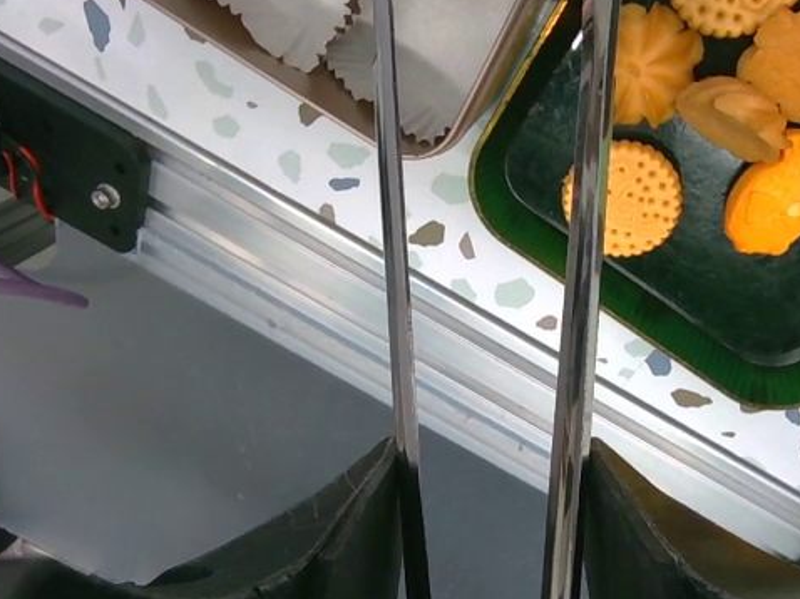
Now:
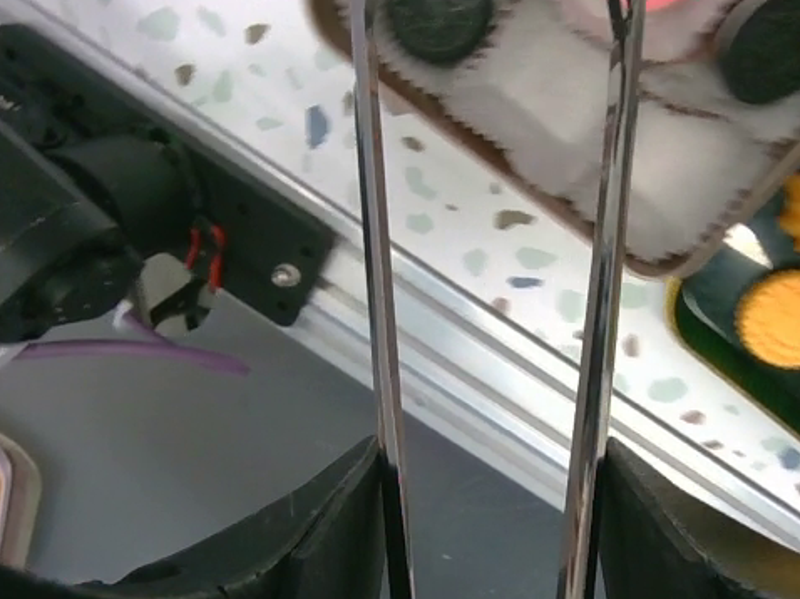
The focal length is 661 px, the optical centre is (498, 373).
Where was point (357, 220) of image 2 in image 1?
[167, 128]
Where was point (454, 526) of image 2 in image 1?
[340, 453]
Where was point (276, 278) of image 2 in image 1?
[97, 200]
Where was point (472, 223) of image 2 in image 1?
[276, 121]
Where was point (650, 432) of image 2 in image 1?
[511, 342]
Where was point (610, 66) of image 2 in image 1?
out of view
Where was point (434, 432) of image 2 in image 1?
[296, 356]
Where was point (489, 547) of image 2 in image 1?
hidden
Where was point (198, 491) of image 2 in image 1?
[103, 430]
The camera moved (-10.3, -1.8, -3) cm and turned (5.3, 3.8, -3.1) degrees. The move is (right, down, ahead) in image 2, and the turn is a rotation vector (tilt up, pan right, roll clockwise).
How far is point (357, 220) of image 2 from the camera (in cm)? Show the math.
Same point in image 1: (167, 128)
Lens distortion: small
With the camera's turn undone = (167, 128) rotated by (-5.3, -3.8, 3.1) degrees = (134, 170)
Disparity in x = 134 − 357 = -223 px
Pixels from centre = 134 − 498 = -364 px
Depth = (focal length × move right − pixels from centre × move ahead) / disparity = (661 × (-10.3) − (-364) × (-3)) / (-223) = (-6808.3 − 1092) / (-223) = -7900.3 / (-223) = 35.4 cm
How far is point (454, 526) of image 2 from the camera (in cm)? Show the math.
Same point in image 1: (340, 453)
Lens distortion: small
With the camera's turn undone = (340, 453) rotated by (-5.3, -3.8, 3.1) degrees = (284, 508)
Disparity in x = 284 − 454 = -170 px
Pixels from centre = 284 − 498 = -214 px
Depth = (focal length × move right − pixels from centre × move ahead) / disparity = (661 × (-10.3) − (-214) × (-3)) / (-170) = (-6808.3 − 642) / (-170) = -7450.3 / (-170) = 43.8 cm
